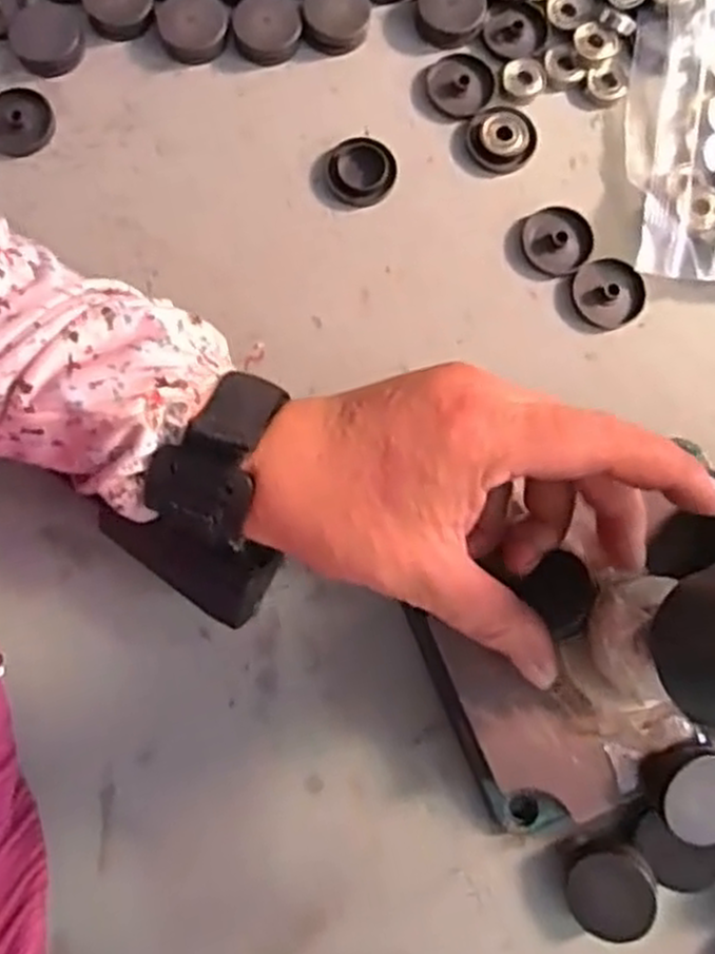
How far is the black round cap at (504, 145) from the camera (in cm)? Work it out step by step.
Edges: (462, 140), (537, 140)
Real size ≈ 3.7 cm
Size in pixels = 537 − 462 = 75 px
Focal length ≈ 820 px
Depth = focal length × real size ÷ size in pixels = 820 × 3.7 ÷ 75 = 40.5 cm
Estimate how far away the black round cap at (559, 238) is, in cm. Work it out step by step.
Edges: (516, 243), (594, 243)
Real size ≈ 3.7 cm
Size in pixels = 594 − 516 = 78 px
Depth = focal length × real size ÷ size in pixels = 820 × 3.7 ÷ 78 = 38.9 cm
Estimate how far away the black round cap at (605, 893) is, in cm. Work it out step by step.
Edges: (611, 841), (611, 944)
Real size ≈ 4.0 cm
Size in pixels = 944 − 841 = 103 px
Depth = focal length × real size ÷ size in pixels = 820 × 4.0 ÷ 103 = 31.8 cm
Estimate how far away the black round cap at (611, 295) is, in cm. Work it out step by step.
Edges: (565, 295), (646, 295)
Real size ≈ 3.8 cm
Size in pixels = 646 − 565 = 81 px
Depth = focal length × real size ÷ size in pixels = 820 × 3.8 ÷ 81 = 38.5 cm
